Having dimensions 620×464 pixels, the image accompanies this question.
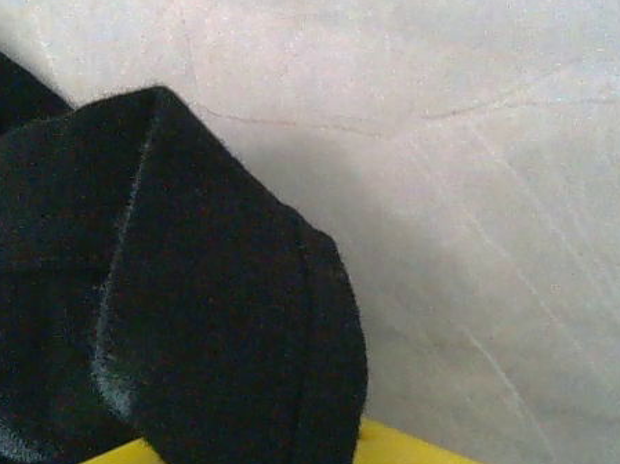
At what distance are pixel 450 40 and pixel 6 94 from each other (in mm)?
111

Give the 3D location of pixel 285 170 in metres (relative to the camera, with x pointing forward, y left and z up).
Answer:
(0.118, 0.006, 0.013)

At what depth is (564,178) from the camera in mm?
98

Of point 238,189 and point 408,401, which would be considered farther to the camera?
point 408,401

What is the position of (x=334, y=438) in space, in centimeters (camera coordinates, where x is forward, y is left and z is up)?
(6.5, -0.3, -2.5)

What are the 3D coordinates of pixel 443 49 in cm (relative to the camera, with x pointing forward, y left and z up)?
(10.4, -2.5, 3.5)

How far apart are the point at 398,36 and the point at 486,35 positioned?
16 mm

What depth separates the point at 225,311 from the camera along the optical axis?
65mm

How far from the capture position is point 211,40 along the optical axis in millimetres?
123

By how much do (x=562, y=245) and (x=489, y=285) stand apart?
1.4cm

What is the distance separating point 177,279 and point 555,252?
0.069m

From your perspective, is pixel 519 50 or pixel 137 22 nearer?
pixel 519 50

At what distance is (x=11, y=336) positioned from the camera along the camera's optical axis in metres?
0.104

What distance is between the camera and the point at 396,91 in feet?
0.355

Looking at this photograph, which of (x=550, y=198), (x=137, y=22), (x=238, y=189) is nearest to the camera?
(x=238, y=189)

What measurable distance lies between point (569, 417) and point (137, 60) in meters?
0.121

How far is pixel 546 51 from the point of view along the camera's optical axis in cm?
9.8

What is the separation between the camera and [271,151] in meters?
0.119

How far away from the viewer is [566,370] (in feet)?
0.326

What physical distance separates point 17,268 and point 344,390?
7.5 cm

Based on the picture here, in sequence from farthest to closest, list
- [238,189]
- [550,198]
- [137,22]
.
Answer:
[137,22] > [550,198] > [238,189]

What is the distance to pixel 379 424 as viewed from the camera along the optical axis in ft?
0.269
